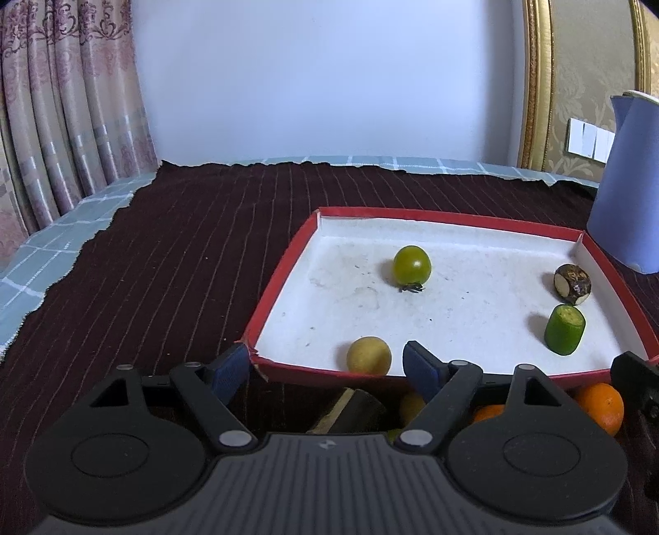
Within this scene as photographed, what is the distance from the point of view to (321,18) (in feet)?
2.02

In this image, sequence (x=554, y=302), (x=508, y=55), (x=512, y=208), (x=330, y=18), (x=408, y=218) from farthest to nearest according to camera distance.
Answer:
(x=330, y=18) → (x=508, y=55) → (x=512, y=208) → (x=408, y=218) → (x=554, y=302)

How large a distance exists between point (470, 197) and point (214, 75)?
0.84 m

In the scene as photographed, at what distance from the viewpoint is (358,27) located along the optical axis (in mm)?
612

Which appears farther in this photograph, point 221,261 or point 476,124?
point 476,124

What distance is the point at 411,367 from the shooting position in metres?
0.12

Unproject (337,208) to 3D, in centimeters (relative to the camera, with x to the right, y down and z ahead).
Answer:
(1.1, -6.7, 30.9)

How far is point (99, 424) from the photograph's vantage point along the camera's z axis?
5.3 centimetres

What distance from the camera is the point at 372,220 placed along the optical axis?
30.9cm

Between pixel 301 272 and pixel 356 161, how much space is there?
1.232 ft

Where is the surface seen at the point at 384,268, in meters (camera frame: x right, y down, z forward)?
(0.053, -0.005, 0.283)

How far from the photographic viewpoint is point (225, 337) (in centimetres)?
22.7

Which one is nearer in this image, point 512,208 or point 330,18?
point 512,208

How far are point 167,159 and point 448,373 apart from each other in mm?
1190

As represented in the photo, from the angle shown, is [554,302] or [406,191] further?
[406,191]

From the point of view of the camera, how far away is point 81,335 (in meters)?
0.23

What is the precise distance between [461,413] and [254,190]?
0.45 meters

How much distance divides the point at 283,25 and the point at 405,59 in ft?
1.16

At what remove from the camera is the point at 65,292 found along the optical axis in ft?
0.93

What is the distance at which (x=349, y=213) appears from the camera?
309 mm

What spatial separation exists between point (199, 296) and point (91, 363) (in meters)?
0.12

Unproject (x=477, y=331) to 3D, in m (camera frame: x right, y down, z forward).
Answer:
(0.116, 0.044, 0.214)

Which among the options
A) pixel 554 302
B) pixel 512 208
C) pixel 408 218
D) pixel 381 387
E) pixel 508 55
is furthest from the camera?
pixel 508 55
